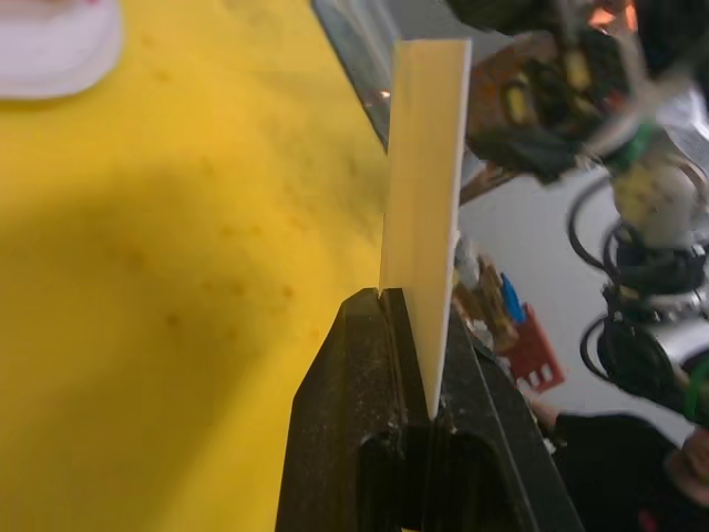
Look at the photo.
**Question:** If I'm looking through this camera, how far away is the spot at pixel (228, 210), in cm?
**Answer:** 18.7 centimeters.

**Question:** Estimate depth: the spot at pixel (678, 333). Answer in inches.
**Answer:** 12.2 inches.

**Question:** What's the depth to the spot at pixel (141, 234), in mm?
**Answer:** 143 millimeters.

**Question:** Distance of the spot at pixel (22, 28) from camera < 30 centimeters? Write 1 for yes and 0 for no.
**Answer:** 1

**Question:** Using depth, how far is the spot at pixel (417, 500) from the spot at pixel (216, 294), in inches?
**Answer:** 4.7 inches.

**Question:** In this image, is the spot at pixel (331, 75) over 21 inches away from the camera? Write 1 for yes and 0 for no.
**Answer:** 0

